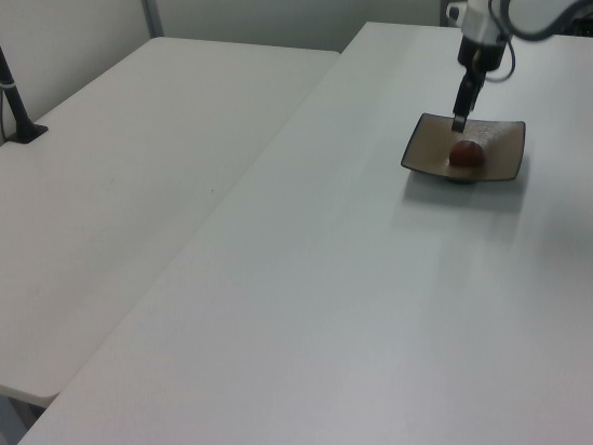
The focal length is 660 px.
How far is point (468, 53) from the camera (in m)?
1.117
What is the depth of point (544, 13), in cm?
92.8
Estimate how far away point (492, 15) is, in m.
1.057
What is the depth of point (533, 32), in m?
0.953
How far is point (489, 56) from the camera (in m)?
1.107
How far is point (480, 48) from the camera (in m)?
1.125
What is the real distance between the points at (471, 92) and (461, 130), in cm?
8.8
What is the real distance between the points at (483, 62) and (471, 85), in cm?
4.5
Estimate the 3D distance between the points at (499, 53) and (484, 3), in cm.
9.6
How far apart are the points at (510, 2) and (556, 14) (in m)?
0.068
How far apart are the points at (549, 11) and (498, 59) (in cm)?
19.9
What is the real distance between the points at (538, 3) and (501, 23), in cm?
14.0
